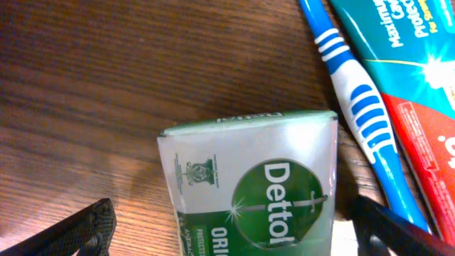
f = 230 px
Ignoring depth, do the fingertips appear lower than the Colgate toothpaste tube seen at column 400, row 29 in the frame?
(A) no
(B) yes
B
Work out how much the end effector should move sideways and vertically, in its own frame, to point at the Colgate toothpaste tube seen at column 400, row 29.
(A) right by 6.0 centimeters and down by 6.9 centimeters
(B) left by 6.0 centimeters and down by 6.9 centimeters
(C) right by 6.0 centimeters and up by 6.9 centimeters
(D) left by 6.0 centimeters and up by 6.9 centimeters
C
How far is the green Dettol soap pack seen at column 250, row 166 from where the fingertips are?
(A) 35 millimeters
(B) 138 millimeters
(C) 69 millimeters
A
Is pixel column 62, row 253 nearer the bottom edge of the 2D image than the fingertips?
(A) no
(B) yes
B
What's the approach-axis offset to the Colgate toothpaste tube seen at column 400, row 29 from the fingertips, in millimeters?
13 millimeters
